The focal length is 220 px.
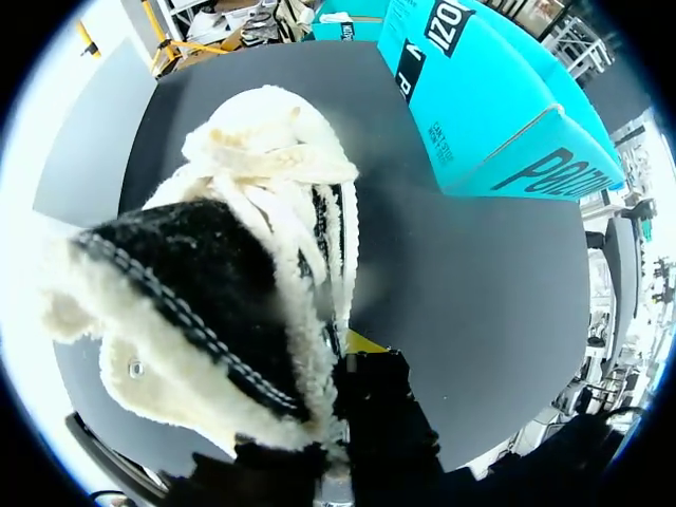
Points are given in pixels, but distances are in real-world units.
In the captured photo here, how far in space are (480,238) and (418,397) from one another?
178 millimetres

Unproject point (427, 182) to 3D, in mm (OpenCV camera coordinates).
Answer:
(90, -72, 209)

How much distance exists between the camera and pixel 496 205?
0.216 metres

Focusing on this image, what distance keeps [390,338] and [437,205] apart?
0.449 ft

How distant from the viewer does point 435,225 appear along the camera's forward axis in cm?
20.3

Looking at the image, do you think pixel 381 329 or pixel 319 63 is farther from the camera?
pixel 319 63

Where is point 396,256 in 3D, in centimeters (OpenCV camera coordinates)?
(5.1, 0.4, 19.4)

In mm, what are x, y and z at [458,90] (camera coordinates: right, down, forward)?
(102, -138, 131)

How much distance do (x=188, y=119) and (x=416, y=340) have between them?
0.365 metres

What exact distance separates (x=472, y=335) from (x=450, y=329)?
0.033m

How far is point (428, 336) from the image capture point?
7.32 inches

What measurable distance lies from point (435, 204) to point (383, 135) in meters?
0.092

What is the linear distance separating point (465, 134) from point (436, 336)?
0.184 m

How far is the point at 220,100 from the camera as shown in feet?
0.674

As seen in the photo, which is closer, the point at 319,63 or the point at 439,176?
the point at 439,176

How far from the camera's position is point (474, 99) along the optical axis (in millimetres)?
119

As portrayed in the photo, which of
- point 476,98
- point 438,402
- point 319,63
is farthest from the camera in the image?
point 319,63

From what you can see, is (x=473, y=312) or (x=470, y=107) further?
(x=473, y=312)

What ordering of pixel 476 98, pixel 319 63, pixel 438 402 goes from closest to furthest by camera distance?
pixel 476 98, pixel 438 402, pixel 319 63

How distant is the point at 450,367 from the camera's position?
0.183m

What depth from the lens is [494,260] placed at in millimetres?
205

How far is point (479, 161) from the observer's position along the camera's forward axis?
0.462 ft

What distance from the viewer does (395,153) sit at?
211mm
